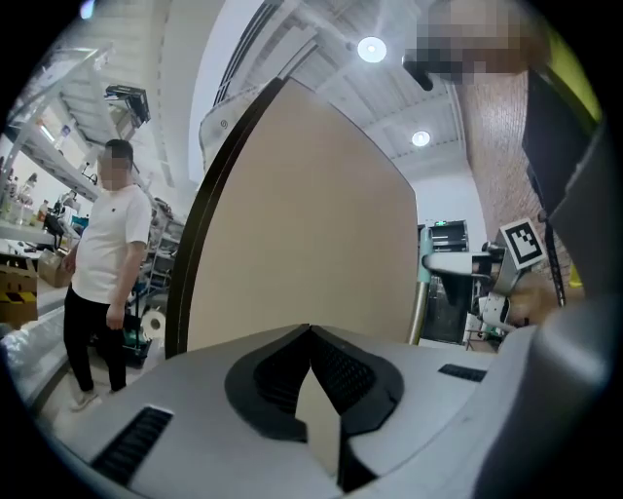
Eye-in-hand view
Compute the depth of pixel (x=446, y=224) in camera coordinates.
approximately 3554 mm
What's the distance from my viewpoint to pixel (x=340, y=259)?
approximately 360 mm
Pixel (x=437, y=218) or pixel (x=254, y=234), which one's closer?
pixel (x=254, y=234)
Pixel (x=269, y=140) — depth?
approximately 266 mm
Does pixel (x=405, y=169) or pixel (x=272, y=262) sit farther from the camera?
pixel (x=405, y=169)
